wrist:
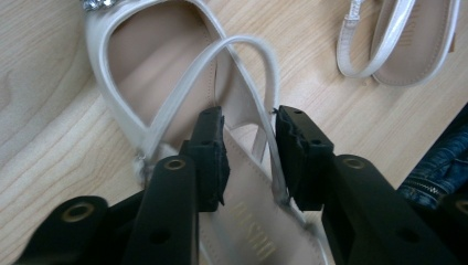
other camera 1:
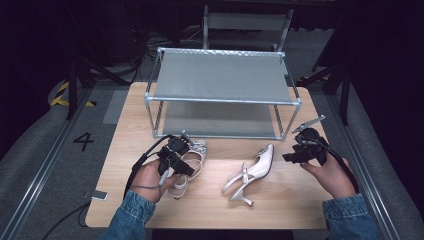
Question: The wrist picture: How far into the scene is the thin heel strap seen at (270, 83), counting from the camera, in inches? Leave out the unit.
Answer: 6.9

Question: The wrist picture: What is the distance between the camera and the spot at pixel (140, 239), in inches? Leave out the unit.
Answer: 2.0

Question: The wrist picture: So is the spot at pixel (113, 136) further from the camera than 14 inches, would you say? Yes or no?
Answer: No

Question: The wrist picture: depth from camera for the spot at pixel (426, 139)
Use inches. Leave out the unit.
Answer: 8.6

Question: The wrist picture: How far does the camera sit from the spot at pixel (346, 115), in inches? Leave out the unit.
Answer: 7.7

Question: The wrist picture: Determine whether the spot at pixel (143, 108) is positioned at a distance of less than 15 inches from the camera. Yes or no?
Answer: Yes

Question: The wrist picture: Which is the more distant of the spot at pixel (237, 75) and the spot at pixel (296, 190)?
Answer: spot at pixel (237, 75)

